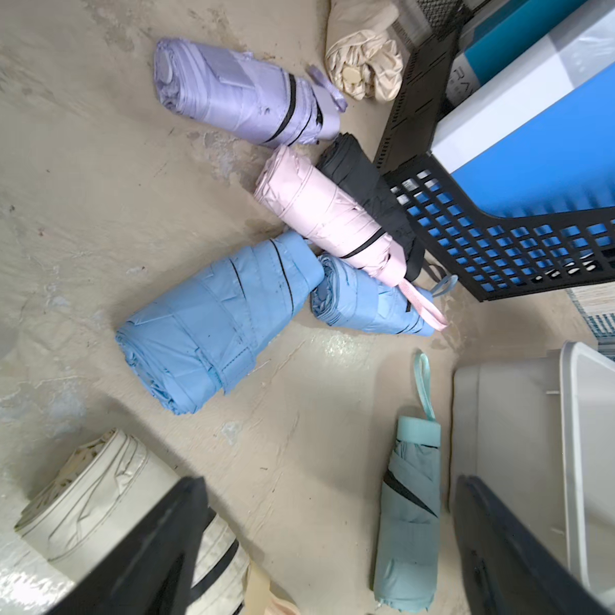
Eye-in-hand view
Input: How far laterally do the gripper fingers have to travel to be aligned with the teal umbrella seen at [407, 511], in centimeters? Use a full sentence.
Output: The lateral shift required before the jaws line up with the teal umbrella seen at [407, 511] is 7.1 centimeters right.
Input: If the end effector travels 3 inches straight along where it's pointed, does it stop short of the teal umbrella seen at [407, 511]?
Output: Yes.
